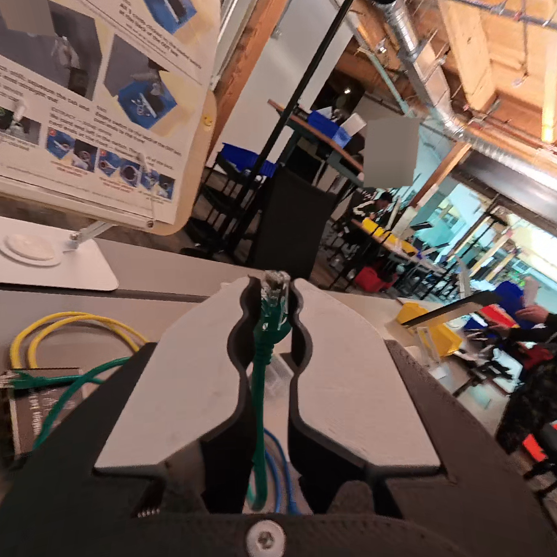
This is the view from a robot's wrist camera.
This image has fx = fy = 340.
Tell me the distance from the viewpoint to pixel [257, 77]. Measure in inches. No need to be exact. About 204in
What distance separates pixel [90, 201] from the camera (inches)? No need to be exact. About 17in
Check the photo: how much farther is pixel [538, 50] than pixel [174, 546] (inches)? No need to be exact. About 167in
How far off is pixel [143, 487] from whoever took this picture (inches)? No need to be exact. About 2in
Depth estimate for pixel [316, 63], please. Measure in inches. No need to be exact. About 78in
If I'm looking through this camera, how far away is pixel [79, 299] (inches)? No need to be exact. About 19in
How much is the distance from pixel [174, 546] to pixel [257, 77] (inches)? No need to be exact. About 232in
